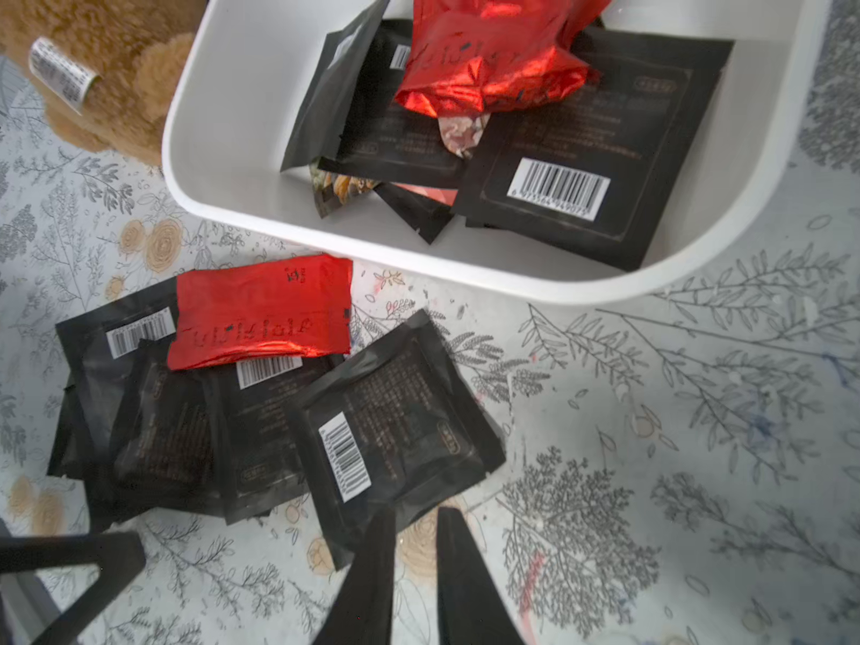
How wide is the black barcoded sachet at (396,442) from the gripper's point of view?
88 millimetres
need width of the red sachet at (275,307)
48 millimetres
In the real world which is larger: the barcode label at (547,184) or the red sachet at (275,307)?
the red sachet
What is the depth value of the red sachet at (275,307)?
189 millimetres
